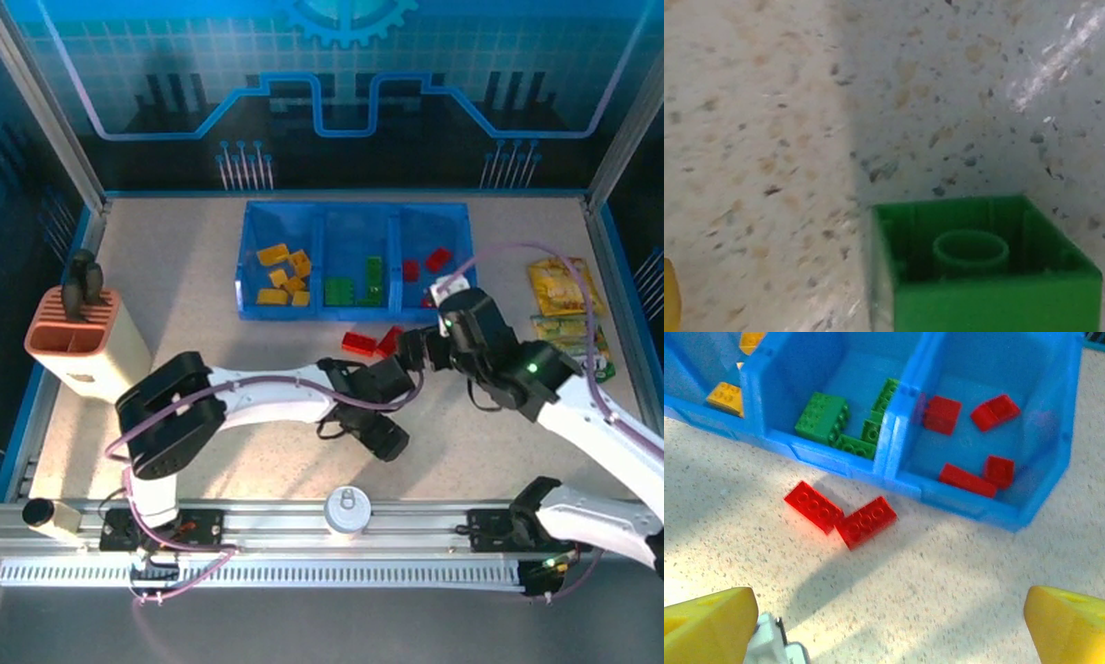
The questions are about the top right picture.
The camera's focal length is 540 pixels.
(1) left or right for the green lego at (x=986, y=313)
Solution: right
